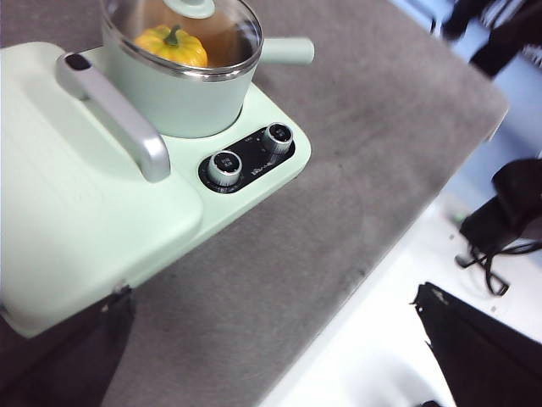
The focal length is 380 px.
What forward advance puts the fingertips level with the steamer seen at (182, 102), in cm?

27.2

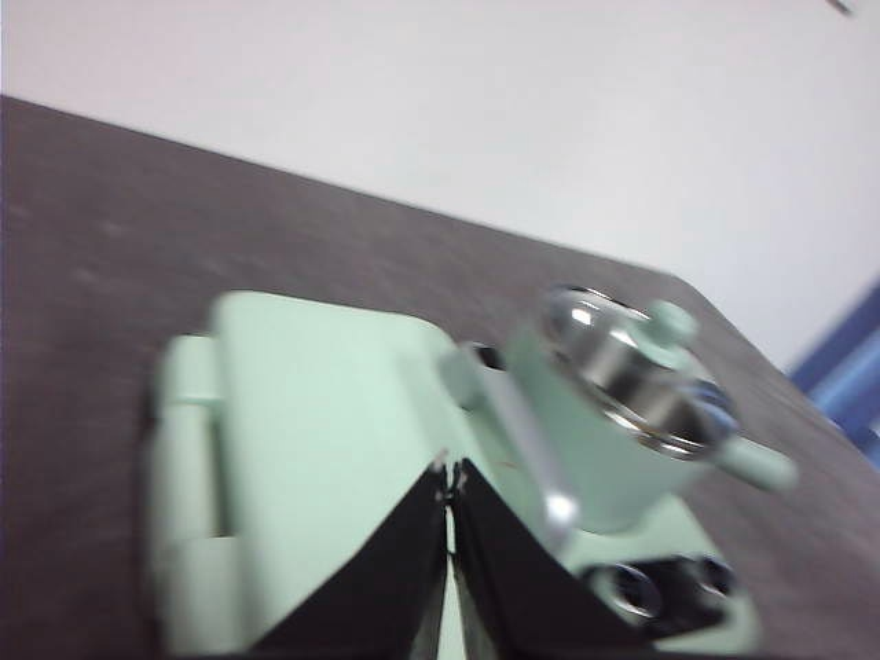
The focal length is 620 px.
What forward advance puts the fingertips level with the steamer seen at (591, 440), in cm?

21.6

